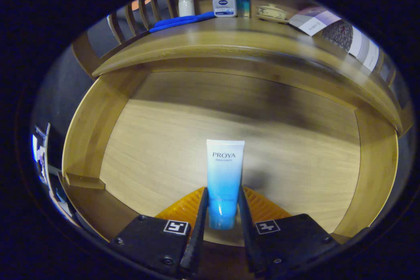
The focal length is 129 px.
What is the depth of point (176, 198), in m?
0.14
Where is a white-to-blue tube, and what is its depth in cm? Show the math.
Position in the image: (225, 179)
Edge pixels: (206, 184), (241, 184)
Span in the image = 241 - 206 = 35 px
Real span ~ 3.5 cm
Depth = focal length * real span / span in the image = 129 * 3.5 / 35 = 12.9 cm
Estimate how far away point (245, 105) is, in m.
0.19
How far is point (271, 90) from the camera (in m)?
0.20
